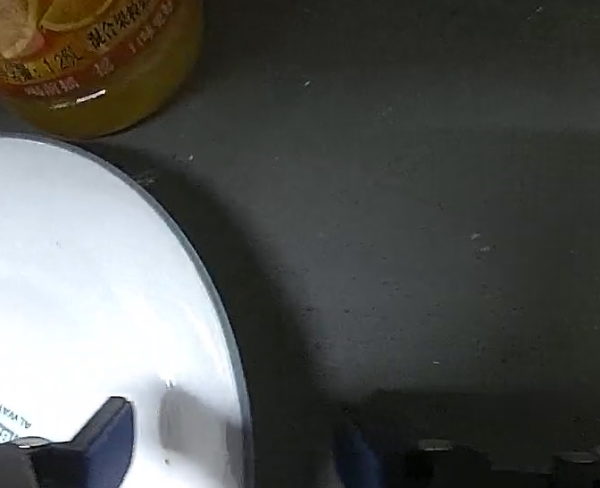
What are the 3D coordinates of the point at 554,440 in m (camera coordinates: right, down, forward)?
(0.068, 0.051, 0.162)

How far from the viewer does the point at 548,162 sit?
19.2cm

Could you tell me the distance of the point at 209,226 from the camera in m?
0.204

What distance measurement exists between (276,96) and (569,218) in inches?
4.01

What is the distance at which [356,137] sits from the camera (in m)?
0.206

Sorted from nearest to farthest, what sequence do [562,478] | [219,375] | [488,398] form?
[562,478]
[219,375]
[488,398]

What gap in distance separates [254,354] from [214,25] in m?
0.123

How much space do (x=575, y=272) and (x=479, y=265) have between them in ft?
0.092

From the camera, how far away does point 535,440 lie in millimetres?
163

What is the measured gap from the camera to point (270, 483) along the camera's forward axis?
17.2cm

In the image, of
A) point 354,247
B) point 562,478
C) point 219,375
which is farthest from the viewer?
point 354,247

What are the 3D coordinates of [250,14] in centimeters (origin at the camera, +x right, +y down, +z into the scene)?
(-1.7, -8.4, 23.3)

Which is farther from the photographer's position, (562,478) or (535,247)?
(535,247)

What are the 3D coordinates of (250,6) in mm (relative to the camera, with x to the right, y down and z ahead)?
(-17, -87, 235)

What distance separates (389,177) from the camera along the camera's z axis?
0.654ft

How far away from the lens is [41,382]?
187 millimetres

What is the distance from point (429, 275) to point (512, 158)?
4.5 cm

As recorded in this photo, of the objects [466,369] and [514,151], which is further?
[514,151]

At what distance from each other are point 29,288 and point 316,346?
89 millimetres

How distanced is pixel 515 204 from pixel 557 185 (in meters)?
0.015

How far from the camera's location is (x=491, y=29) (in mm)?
213

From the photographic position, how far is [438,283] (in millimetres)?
184

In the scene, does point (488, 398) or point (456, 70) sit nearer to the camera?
point (488, 398)
